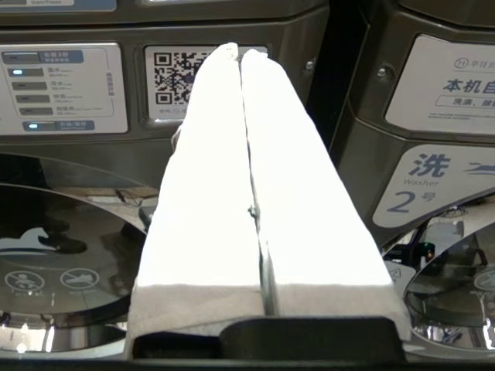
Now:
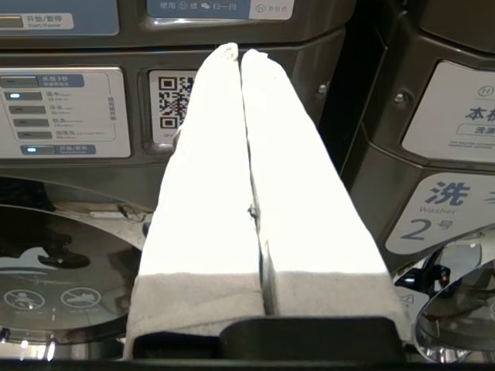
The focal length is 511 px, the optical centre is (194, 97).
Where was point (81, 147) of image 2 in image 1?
[80, 123]
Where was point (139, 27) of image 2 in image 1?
[135, 3]
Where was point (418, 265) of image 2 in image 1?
[405, 240]
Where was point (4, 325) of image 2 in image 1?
[4, 309]
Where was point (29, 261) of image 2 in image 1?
[29, 242]
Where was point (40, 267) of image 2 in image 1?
[40, 248]
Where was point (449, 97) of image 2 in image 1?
[428, 70]
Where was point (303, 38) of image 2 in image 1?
[289, 13]
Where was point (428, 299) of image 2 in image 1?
[415, 273]
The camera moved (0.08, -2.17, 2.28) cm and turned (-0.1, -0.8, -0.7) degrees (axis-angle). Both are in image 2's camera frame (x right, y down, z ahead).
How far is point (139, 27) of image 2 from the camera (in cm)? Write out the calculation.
Match in image 1: (135, 3)
Lens distortion: small
With the camera's turn undone = (135, 3) rotated by (0.1, 0.8, 0.7) degrees = (143, 2)
Shift in y = 2 - 27 = -25 px
Pixels from centre = 2 - 97 = -95 px
Depth = (focal length * move down - pixels from centre * move ahead) / shift = (511 * (-2.17) - (-95) * 2.28) / (-25) = (-1108.87 - (-216.6)) / (-25) = -892.27 / (-25) = 35.7 cm
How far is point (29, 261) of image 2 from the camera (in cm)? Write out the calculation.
Match in image 1: (29, 242)
Lens distortion: small
With the camera's turn undone = (29, 242) rotated by (0.1, 0.8, 0.7) degrees = (35, 238)
Shift in y = 238 - 261 = -23 px
Pixels from centre = 238 - 97 = 141 px
Depth = (focal length * move down - pixels from centre * move ahead) / shift = (511 * (-2.17) - 141 * 2.28) / (-23) = (-1108.87 - 321.48) / (-23) = -1430.35 / (-23) = 62.2 cm
